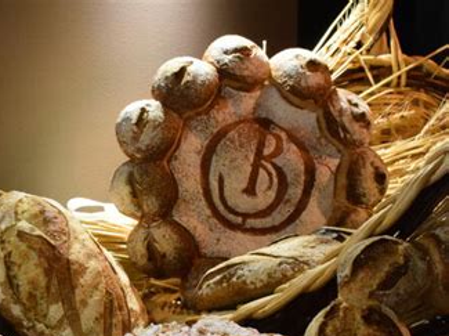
(1) Length of the straight line joining the oval bread loaf located at [55, 277] and the round decorative bread located at [242, 156]?
Solution: The real-world distance between the oval bread loaf located at [55, 277] and the round decorative bread located at [242, 156] is approximately 27 centimetres.
(2) the round decorative bread located at [242, 156], width
Solution: The width across the round decorative bread located at [242, 156] works out to 28 centimetres.
